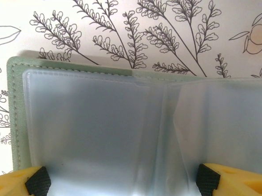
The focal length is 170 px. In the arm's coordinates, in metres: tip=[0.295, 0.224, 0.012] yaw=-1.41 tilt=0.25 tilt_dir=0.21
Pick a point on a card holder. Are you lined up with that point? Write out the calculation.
Card holder: at (15, 133)
Where the gripper would land: (123, 172)
Error right in the picture ≈ -0.057 m
Error up in the picture ≈ 0.022 m
Picture right, in the arm's axes = (cos(yaw), sin(yaw)) = (cos(-1.41), sin(-1.41)) = (0.160, -0.987)
Picture up, in the arm's axes = (-sin(yaw), cos(yaw)) = (0.987, 0.160)
Move = error right × picture right + error up × picture up = -0.057 × (0.160, -0.987) + 0.022 × (0.987, 0.160) = (0.013, 0.060) m
New position = tip + move = (0.295, 0.224) + (0.013, 0.060) = (0.308, 0.284) m
Distance to move = √(0.013² + 0.060²) = 0.061 m
Lined up (within 0.02 m)? 0.061 ≥ 0.02, so no
